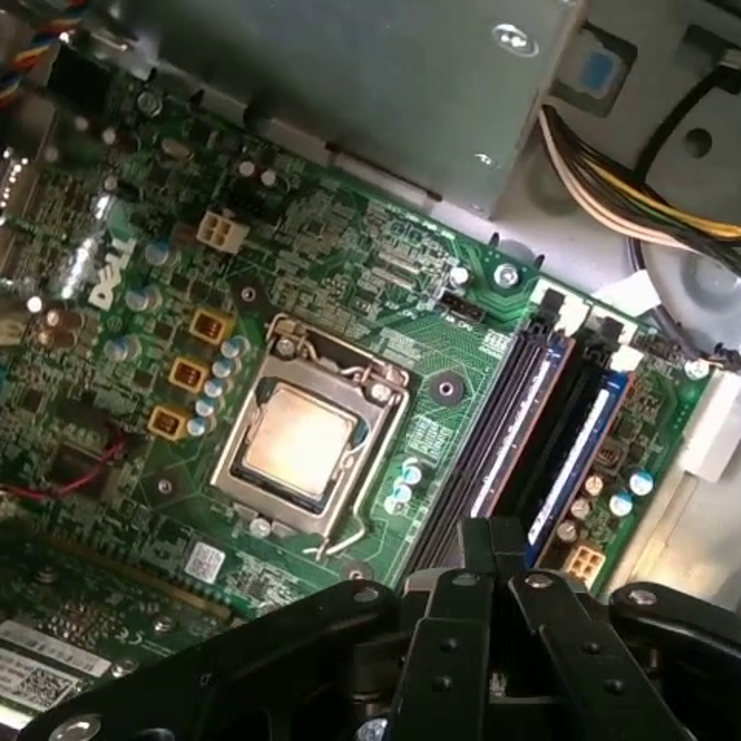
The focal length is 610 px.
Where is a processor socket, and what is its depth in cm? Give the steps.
Location: (321, 412)
Endpoints: (277, 528), (350, 346)
Span in the image = sqrt((350 - 277)^2 + (528 - 346)^2) = 196 px
Physical span: about 6.9 cm
Distance from the camera = focal length * physical span / span in the image = 610 * 6.9 / 196 = 21.5 cm
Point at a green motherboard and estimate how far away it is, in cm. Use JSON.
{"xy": [240, 297], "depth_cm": 20.9}
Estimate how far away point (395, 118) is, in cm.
14.1
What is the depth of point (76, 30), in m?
0.197
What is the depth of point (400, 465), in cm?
21.4
